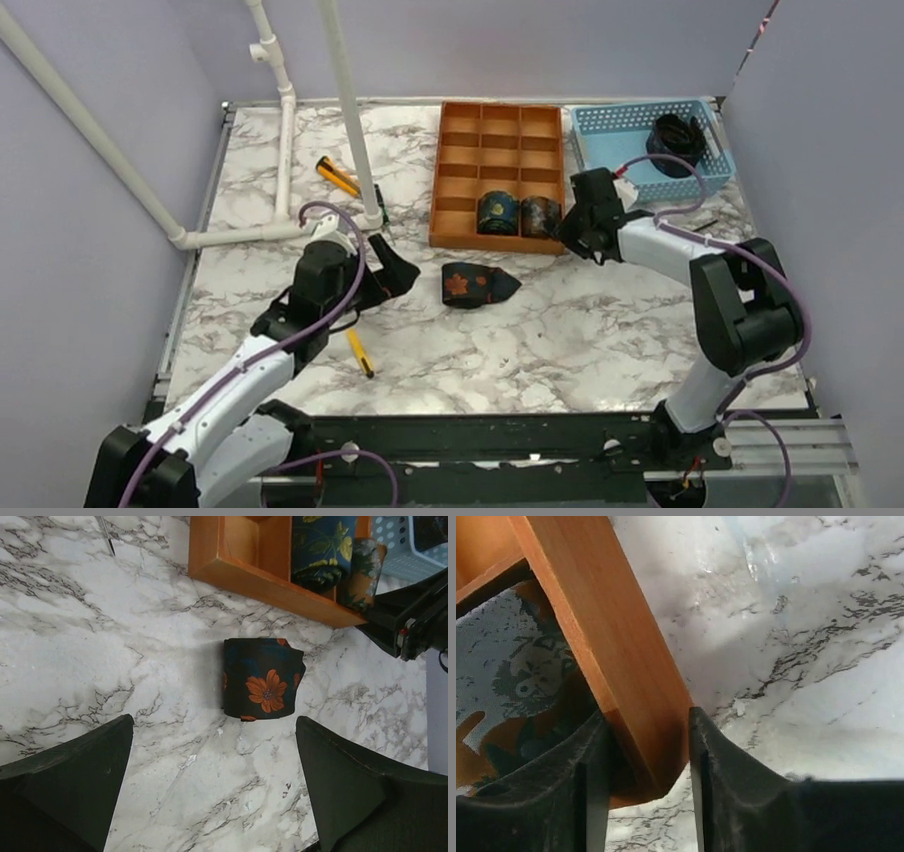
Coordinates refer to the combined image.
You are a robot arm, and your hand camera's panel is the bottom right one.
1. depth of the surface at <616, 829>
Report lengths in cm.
around 21.1 cm
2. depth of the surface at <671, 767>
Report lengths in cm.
around 13.7 cm
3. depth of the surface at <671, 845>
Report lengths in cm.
around 20.0 cm
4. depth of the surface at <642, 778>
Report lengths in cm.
around 12.7 cm
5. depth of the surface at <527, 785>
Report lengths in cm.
around 7.8 cm
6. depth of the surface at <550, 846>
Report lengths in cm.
around 7.1 cm
